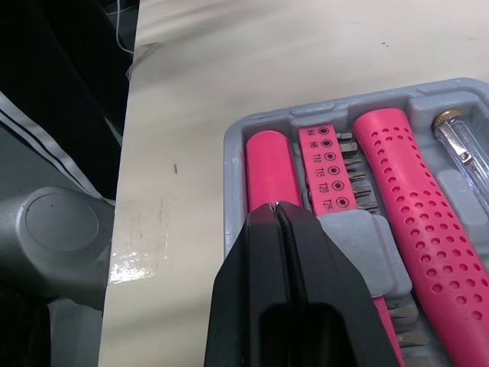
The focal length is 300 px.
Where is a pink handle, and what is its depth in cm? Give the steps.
Position in the image: (272, 180)
Edges: (247, 172), (293, 166)
Size in pixels = sqrt((293 - 247)^2 + (172 - 166)^2) = 46 px
Physical size: about 2.0 cm
Depth = focal length * physical size / size in pixels = 300 * 2.0 / 46 = 13.0 cm
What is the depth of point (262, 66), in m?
0.193
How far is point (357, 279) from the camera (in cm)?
6.5
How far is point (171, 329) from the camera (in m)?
0.108
